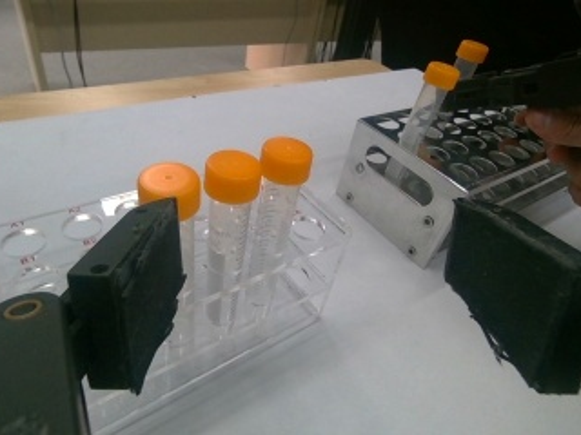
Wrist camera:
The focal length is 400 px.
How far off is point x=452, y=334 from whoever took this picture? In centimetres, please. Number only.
25.6
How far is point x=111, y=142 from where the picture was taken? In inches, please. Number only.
13.9
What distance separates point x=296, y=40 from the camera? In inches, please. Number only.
70.0
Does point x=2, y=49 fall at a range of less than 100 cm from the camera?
Nope.
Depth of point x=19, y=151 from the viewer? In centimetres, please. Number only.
32.1
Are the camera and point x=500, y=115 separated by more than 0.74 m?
Nope.
